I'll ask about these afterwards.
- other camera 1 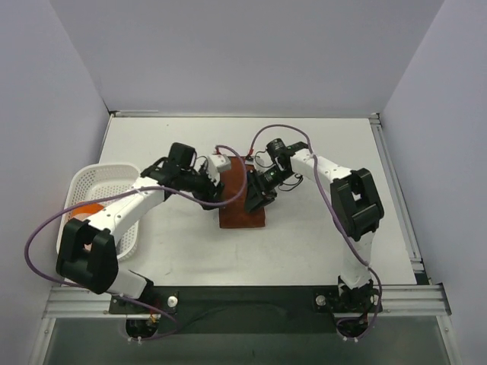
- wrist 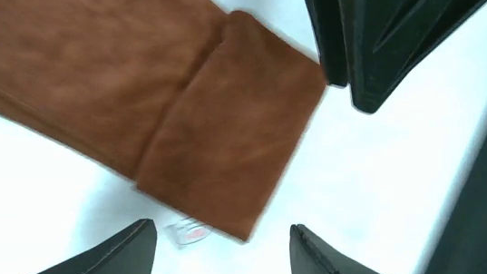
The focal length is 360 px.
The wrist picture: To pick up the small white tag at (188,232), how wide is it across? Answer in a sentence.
The real-world width of the small white tag at (188,232) is close to 1.0 inches.
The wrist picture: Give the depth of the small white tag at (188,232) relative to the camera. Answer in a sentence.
The range from the camera to the small white tag at (188,232) is 10.7 inches.
